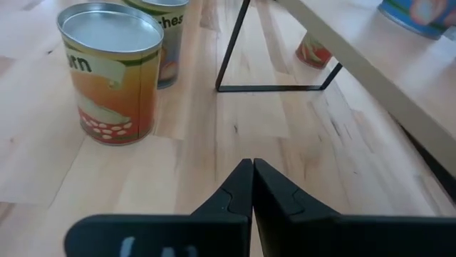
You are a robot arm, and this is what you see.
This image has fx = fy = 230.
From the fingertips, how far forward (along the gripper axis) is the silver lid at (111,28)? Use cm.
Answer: About 8.3 cm, forward only.
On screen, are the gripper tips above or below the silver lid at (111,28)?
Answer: In the frame, the gripper tips are below the silver lid at (111,28).
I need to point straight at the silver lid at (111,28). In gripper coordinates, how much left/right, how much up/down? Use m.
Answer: Move the gripper 0.096 m left and 0.067 m up.
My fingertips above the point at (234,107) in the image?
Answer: No.
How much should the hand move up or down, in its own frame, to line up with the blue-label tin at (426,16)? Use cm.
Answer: It's 7.9 cm up.
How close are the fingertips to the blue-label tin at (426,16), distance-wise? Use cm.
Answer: roughly 22.1 cm
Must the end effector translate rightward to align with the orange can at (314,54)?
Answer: Yes
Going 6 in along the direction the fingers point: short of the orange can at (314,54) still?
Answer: Yes
